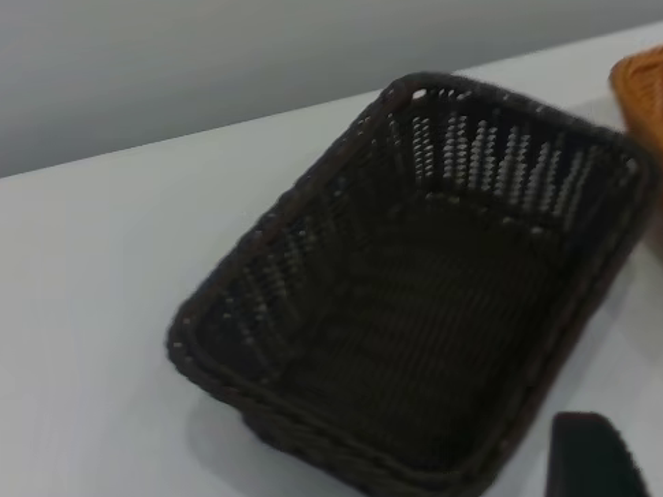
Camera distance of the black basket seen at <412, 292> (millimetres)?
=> 593 mm
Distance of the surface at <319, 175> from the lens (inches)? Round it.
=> 23 in
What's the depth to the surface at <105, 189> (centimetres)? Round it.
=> 75 cm
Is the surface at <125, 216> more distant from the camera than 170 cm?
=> No
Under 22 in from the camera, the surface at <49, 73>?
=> No
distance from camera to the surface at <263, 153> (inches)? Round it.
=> 30 in
